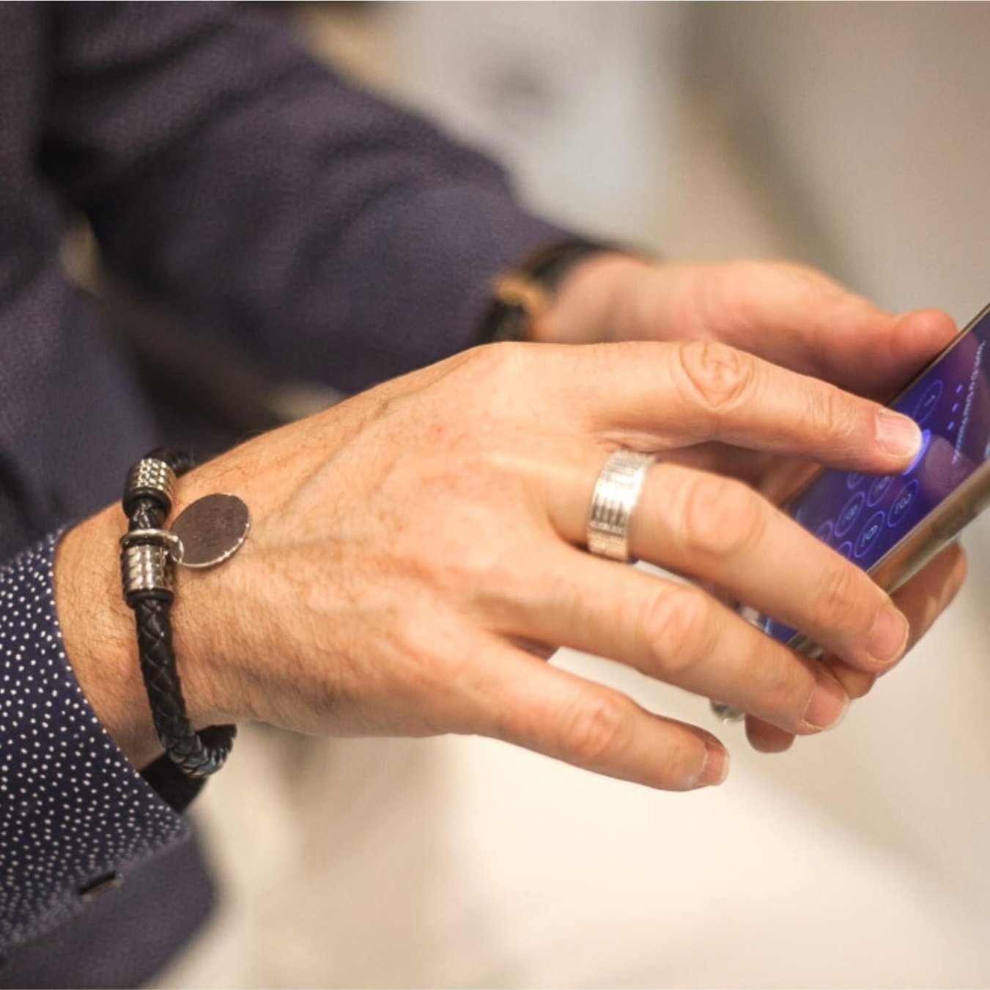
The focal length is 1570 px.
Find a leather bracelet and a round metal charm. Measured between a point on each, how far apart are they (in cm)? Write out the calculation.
Leather bracelet: pixel (157, 615), depth ~ 31.0 cm
Round metal charm: pixel (211, 530), depth ~ 31.9 cm
Difference in the image plane ~ 1.9 cm
Depth difference = 31.9 - 31.0 = 0.9 cm
Total distance = sqrt(difference in the image plane**2 + depth difference**2) = sqrt(1.9**2 + 0.9**2) = 2.1 cm
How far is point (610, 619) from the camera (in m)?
0.291
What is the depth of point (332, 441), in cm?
32.5
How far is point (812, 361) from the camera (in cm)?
37.6
